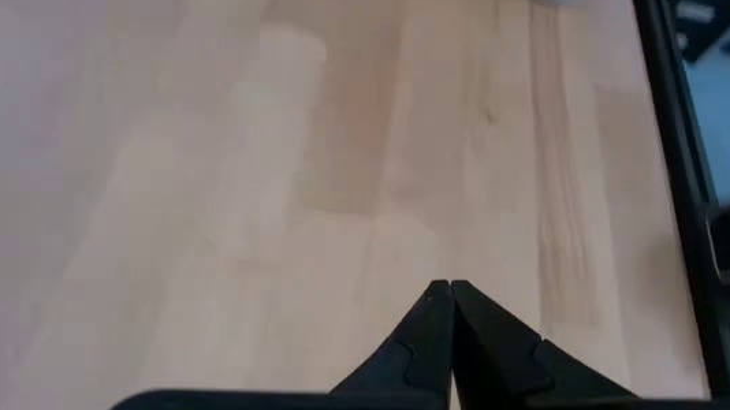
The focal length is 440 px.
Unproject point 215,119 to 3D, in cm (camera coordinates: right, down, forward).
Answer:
(-8.6, -4.9, 26.3)

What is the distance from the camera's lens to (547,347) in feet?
0.221

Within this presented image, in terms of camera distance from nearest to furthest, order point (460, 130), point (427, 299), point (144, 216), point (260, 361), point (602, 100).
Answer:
point (427, 299), point (260, 361), point (144, 216), point (460, 130), point (602, 100)

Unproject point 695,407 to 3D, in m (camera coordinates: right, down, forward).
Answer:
(0.025, 0.016, 0.031)

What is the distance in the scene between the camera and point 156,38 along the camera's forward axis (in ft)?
0.943

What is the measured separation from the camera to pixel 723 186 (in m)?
0.278

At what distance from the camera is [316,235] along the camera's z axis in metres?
0.236

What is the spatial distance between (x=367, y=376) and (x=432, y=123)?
0.768 feet

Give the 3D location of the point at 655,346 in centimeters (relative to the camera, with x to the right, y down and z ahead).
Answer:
(15.7, 7.6, 22.4)

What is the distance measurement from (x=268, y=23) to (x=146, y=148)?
11.8cm

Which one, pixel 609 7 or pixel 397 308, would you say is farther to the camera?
pixel 609 7

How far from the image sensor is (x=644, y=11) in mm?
357

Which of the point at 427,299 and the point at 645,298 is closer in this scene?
the point at 427,299

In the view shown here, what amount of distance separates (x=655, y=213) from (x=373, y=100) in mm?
191

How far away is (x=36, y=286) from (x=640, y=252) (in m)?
0.317

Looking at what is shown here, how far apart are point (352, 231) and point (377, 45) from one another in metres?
0.140

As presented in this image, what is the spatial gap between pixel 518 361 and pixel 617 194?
9.76 inches

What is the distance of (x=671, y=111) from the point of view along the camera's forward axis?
0.994 ft

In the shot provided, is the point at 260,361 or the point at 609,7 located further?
the point at 609,7

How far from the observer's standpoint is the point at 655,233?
0.258 m

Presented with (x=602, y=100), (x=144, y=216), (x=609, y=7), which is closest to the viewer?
(x=144, y=216)

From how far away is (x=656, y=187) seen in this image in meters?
0.274

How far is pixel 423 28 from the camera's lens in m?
0.318
